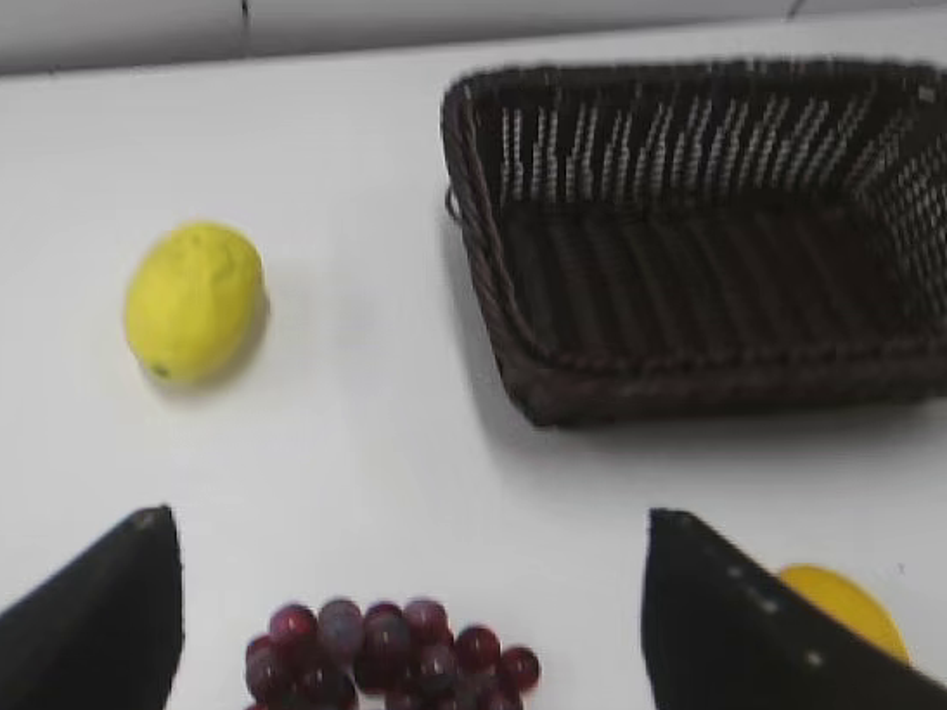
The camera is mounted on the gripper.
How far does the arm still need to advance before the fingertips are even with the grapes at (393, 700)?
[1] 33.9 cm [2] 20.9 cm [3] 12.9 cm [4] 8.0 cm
[3] 12.9 cm
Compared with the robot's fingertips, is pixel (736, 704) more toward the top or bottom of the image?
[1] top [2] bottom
[2] bottom
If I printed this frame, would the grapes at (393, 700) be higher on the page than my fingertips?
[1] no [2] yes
[1] no
